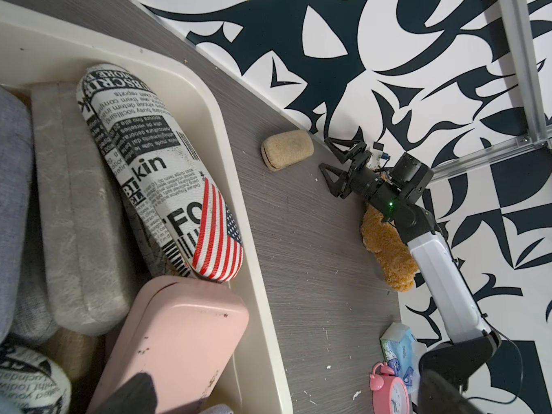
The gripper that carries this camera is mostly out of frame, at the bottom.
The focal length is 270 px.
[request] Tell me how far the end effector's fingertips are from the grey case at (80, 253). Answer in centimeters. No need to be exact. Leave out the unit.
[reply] 14
